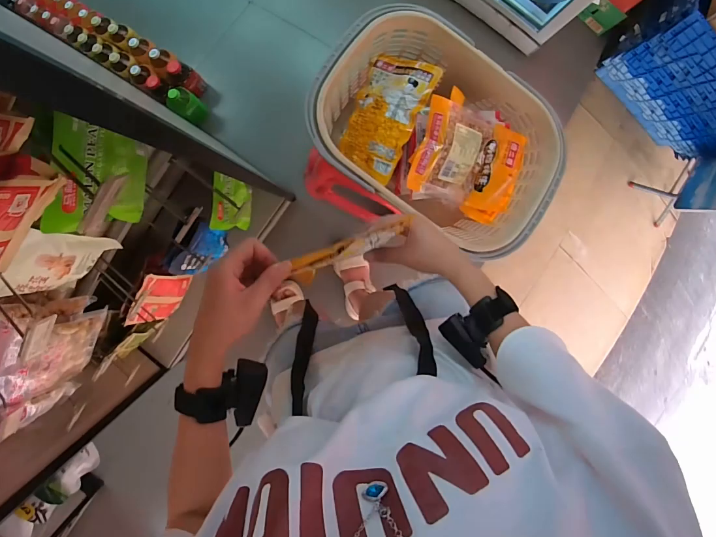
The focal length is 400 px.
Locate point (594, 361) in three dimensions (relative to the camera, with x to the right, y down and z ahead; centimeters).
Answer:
(119.0, 46.4, 171.6)

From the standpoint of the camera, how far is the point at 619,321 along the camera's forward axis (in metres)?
1.683

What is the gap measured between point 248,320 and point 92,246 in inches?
12.11

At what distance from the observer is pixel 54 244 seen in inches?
15.34

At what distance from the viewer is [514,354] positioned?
36.2 cm

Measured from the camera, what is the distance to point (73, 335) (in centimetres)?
50.2

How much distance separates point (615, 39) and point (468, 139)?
1.327 meters

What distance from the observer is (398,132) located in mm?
634

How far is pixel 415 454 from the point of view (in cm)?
23.7

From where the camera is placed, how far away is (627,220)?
1.577 metres

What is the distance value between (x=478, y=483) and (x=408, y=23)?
2.157ft

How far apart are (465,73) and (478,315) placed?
0.467 meters

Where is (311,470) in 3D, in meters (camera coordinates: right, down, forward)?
(-0.025, 0.127, 0.228)

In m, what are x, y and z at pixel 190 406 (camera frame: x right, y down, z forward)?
(-0.152, 0.131, 0.335)

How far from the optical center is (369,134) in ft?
2.215

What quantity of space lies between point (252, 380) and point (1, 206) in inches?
11.54

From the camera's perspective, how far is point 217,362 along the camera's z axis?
34.9cm
